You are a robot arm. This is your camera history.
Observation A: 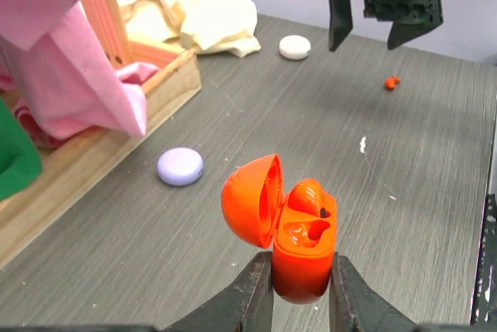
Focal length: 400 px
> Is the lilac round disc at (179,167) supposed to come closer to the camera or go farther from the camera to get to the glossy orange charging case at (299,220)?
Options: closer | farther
closer
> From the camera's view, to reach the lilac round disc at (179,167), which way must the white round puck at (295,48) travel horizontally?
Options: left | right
left
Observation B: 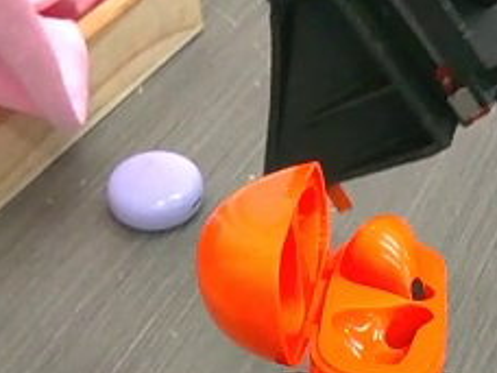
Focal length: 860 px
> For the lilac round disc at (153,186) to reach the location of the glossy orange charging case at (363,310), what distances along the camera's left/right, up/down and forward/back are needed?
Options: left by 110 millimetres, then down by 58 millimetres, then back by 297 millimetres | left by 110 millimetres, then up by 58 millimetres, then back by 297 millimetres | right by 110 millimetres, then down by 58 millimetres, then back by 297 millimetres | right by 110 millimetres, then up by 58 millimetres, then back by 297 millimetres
right by 110 millimetres, then down by 58 millimetres, then back by 297 millimetres
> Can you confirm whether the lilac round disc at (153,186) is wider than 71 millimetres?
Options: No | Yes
No
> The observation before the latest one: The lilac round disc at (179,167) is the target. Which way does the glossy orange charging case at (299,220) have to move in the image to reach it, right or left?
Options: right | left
left
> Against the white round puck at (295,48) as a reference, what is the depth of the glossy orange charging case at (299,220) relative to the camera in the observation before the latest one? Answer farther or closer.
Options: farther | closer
closer
